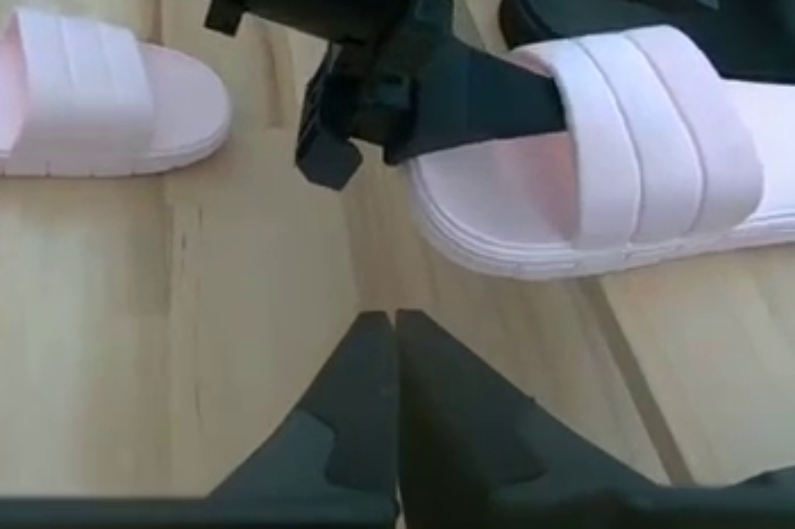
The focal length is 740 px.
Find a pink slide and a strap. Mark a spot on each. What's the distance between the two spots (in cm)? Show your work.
Pink slide: at (703, 162), depth ≈ 26.6 cm
Strap: at (87, 82), depth ≈ 41.1 cm
Offset in the image plane ≈ 27.4 cm
Depth offset = 41.1 − 26.6 = 14.5 cm
Distance = √(offset in the image plane² + depth offset²) = √(27.4² + 14.5²) = 31.0 cm
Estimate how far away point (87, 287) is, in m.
0.40
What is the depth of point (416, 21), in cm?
22.8
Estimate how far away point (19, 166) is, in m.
0.42
